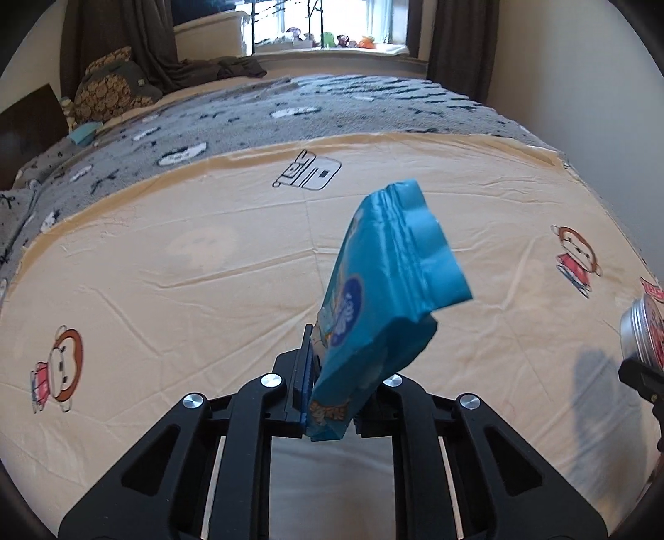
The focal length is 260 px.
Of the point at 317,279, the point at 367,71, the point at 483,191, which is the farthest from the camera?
the point at 367,71

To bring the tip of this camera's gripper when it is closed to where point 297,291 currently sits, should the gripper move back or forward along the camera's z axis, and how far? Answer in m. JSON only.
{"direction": "forward", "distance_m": 0.050}

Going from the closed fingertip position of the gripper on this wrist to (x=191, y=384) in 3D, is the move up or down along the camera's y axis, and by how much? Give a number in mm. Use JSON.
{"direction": "down", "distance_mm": 41}

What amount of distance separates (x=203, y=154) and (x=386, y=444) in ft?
1.35

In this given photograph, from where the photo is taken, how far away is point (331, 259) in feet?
0.65

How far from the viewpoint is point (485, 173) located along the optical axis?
1.003 ft

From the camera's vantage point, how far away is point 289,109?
17.66 inches

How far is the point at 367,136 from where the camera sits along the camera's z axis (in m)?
0.34

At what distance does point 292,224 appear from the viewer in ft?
0.74

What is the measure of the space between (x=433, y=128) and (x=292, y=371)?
1.546ft

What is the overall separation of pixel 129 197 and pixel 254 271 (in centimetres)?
26.7

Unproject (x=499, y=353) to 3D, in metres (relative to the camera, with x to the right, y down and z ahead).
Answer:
(0.118, 0.061, 0.146)

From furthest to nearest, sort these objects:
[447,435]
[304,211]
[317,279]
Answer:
[304,211]
[317,279]
[447,435]

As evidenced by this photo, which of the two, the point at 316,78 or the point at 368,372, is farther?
the point at 316,78

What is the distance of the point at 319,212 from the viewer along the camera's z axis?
0.776 ft

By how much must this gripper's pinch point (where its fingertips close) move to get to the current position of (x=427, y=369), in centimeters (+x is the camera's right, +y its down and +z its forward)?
(5.9, 2.9, 1.3)

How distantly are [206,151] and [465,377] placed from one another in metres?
0.42

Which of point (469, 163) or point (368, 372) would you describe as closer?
point (368, 372)

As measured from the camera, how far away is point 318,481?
0.10 m

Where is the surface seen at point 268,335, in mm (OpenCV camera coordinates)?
(-42, 44, 159)

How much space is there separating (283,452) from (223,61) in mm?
1486

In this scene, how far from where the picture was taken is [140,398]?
0.12 metres

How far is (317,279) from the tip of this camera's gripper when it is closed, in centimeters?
6.3

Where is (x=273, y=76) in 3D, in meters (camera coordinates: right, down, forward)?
(-0.321, -1.032, 1.072)

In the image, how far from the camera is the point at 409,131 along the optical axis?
1.248ft

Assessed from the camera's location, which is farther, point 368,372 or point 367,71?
point 367,71
